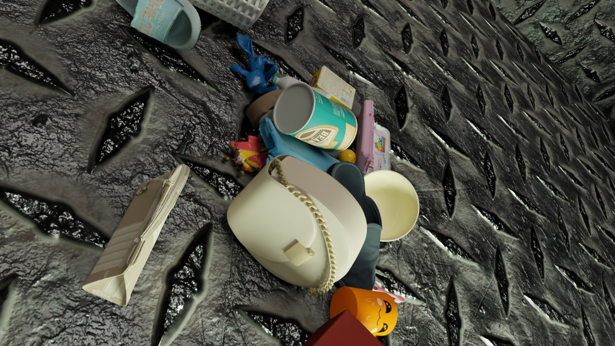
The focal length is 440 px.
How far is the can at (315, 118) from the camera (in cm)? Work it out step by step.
Edge pixels: (275, 101), (356, 133)
Physical span ≈ 17.1 cm
Span in the image = √((356 − 275)² + (133 − 101)²) = 87 px
Depth = focal length × physical span ÷ span in the image = 440 × 17.1 ÷ 87 = 86.5 cm
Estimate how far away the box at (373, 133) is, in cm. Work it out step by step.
Edge pixels: (369, 99), (370, 172)
Physical span ≈ 17.9 cm
Span in the image = √((370 − 369)² + (172 − 99)²) = 73 px
Depth = focal length × physical span ÷ span in the image = 440 × 17.9 ÷ 73 = 107.9 cm
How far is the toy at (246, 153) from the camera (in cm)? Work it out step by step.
Edge pixels: (248, 135), (257, 171)
Physical span ≈ 7.2 cm
Span in the image = √((257 − 248)² + (171 − 135)²) = 37 px
Depth = focal length × physical span ÷ span in the image = 440 × 7.2 ÷ 37 = 85.6 cm
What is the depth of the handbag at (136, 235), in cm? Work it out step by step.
Edge pixels: (181, 164), (111, 302)
Physical span ≈ 20.5 cm
Span in the image = √((181 − 111)² + (302 − 164)²) = 155 px
Depth = focal length × physical span ÷ span in the image = 440 × 20.5 ÷ 155 = 58.2 cm
